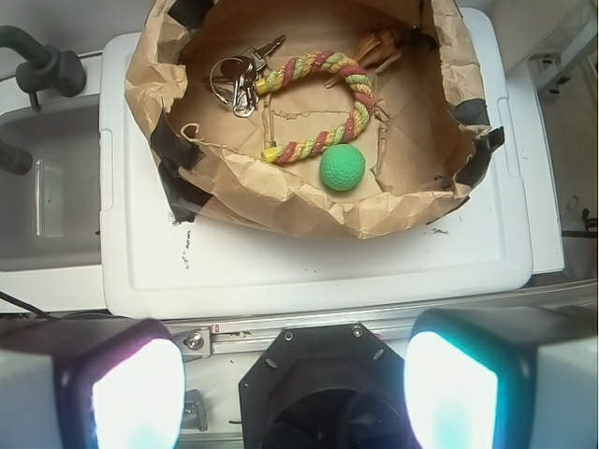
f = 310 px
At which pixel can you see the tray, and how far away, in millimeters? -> (x=281, y=267), 287 millimetres
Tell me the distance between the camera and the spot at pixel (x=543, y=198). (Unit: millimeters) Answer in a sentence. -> Along the camera's viewing axis, the spot at pixel (x=543, y=198) is 288 millimetres out.
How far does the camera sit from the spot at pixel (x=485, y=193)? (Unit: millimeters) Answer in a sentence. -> Relative to the camera, the spot at pixel (x=485, y=193) sits at a depth of 290 millimetres.
